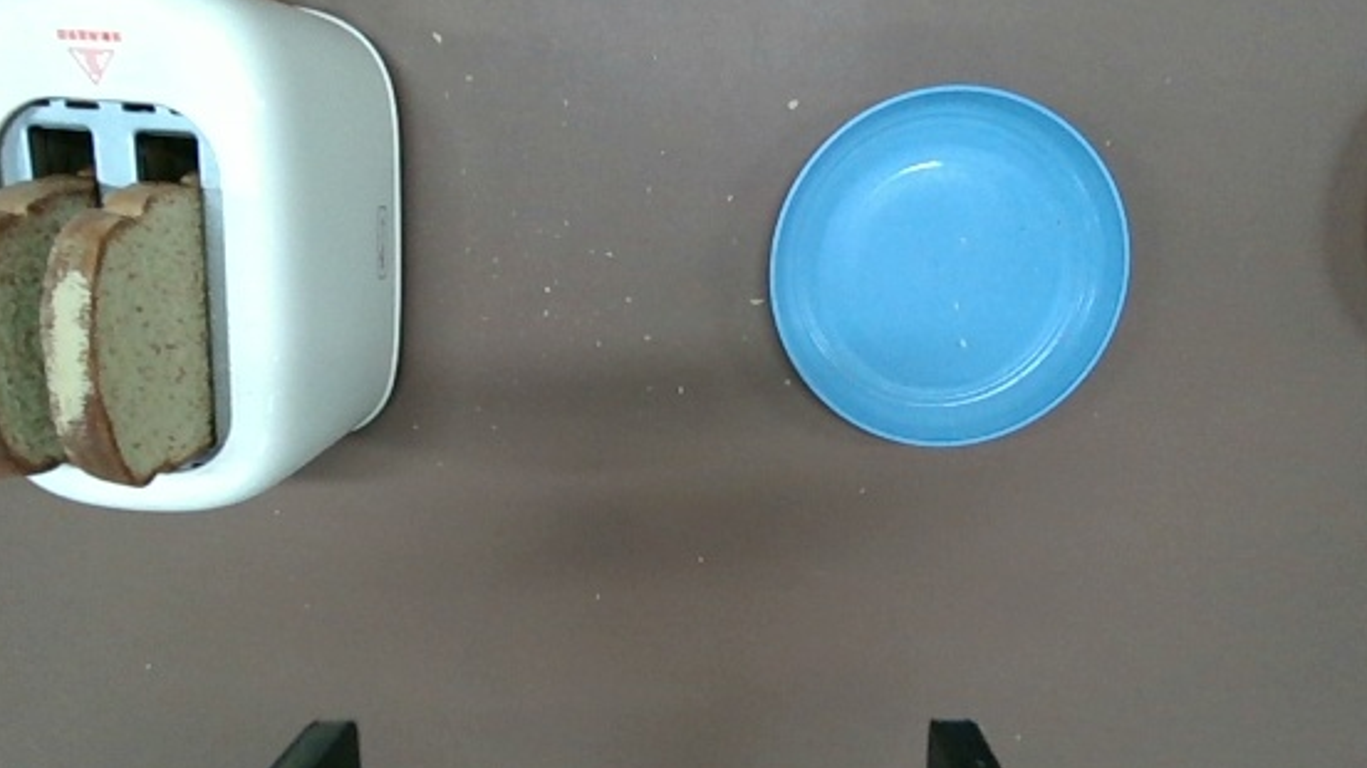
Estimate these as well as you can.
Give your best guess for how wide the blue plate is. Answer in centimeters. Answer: 19.8 cm.
